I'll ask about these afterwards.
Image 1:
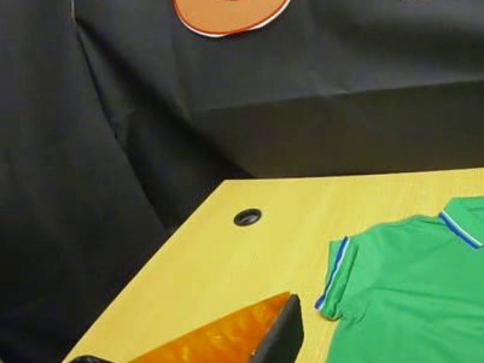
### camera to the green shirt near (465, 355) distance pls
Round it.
30 centimetres

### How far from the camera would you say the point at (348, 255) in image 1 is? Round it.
50 centimetres

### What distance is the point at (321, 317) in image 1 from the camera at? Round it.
43 centimetres

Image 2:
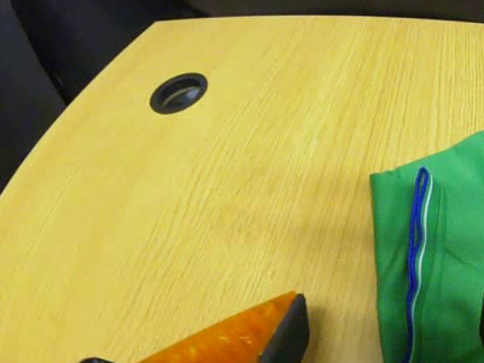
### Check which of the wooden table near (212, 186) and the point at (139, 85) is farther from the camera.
The point at (139, 85)

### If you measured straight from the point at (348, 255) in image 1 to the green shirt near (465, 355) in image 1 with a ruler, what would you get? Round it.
23 centimetres

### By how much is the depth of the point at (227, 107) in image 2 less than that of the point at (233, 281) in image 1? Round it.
26 centimetres

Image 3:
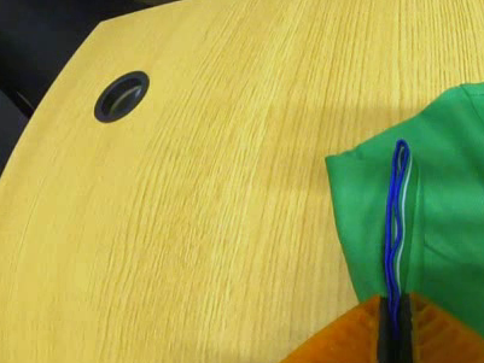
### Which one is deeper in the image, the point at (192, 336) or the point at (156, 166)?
The point at (156, 166)

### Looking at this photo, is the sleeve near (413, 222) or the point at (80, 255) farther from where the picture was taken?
The point at (80, 255)

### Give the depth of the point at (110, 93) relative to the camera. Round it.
30 centimetres

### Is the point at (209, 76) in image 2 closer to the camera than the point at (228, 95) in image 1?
Yes

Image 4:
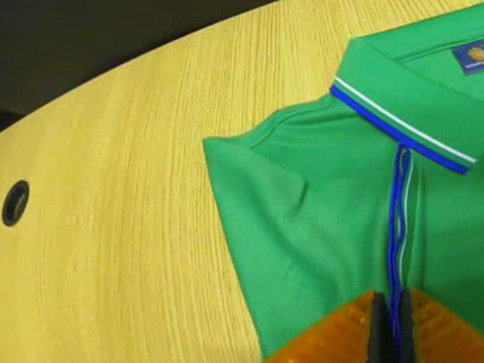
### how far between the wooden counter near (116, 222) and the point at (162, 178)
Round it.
5 centimetres

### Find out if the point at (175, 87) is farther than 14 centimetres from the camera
Yes

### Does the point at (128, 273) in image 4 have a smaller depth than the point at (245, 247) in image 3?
No

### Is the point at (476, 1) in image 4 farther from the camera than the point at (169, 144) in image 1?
No

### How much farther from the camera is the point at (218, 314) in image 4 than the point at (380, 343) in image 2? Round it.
4 centimetres

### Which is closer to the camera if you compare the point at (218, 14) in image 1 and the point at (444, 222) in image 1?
The point at (444, 222) in image 1

